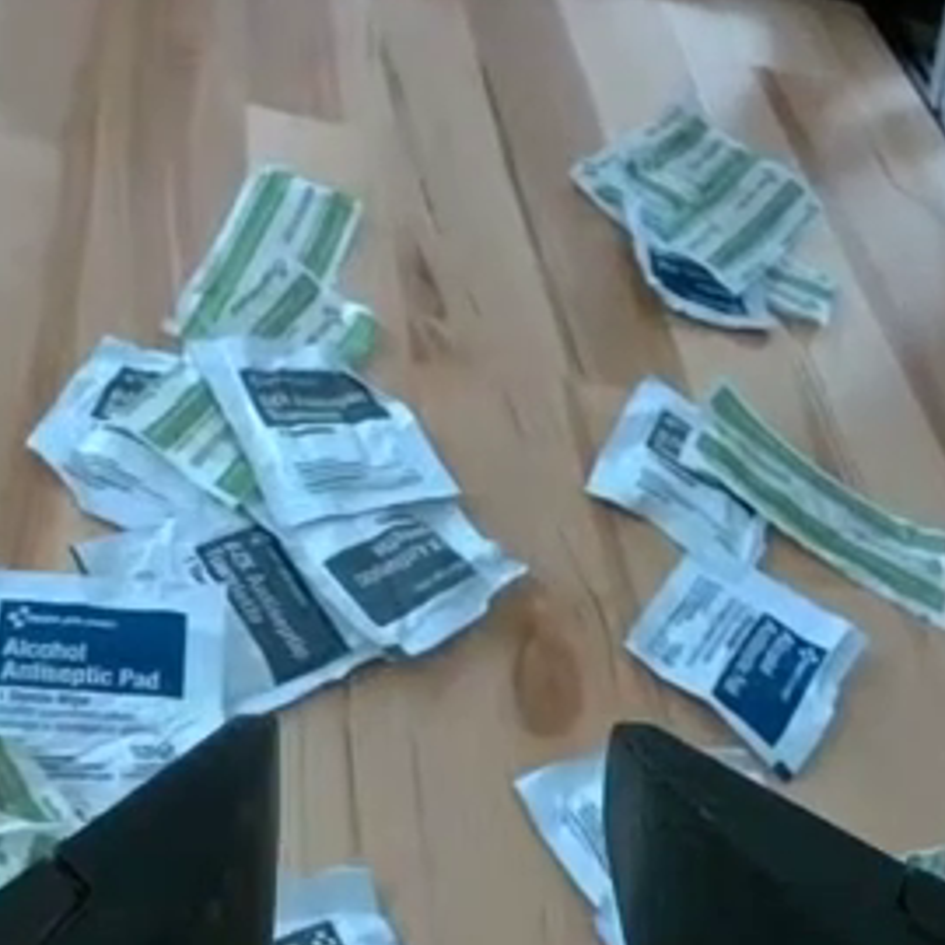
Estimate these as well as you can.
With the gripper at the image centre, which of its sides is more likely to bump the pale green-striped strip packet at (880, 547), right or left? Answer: right
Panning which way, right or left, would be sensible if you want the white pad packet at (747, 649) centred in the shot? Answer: right
